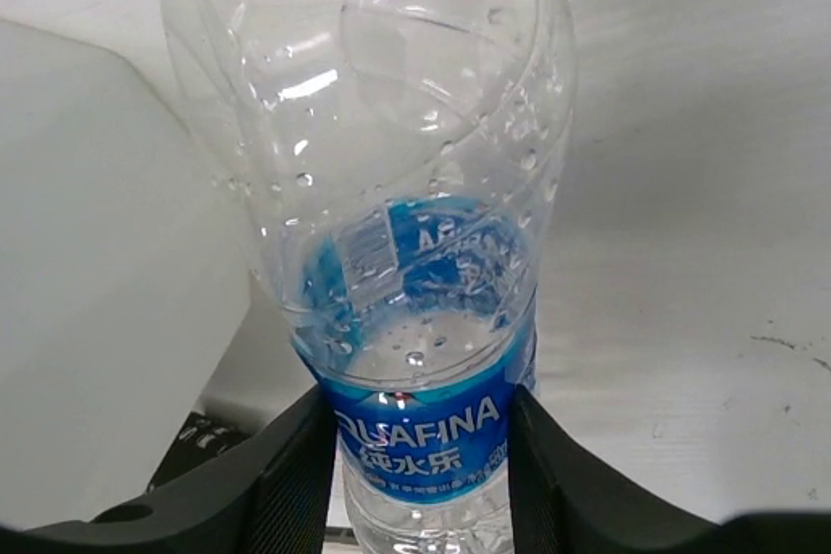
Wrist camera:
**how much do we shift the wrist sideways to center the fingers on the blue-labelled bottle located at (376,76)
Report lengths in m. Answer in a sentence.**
Measured sideways from the fingers, the position of the blue-labelled bottle located at (376,76) is 0.017 meters left.

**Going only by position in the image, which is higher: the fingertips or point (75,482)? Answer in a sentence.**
The fingertips are higher in the image.

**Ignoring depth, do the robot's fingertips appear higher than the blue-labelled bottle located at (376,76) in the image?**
No.

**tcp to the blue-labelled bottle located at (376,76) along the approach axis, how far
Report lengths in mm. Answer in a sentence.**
In the gripper's forward direction, the gap from the tips to the blue-labelled bottle located at (376,76) measures 98 millimeters.

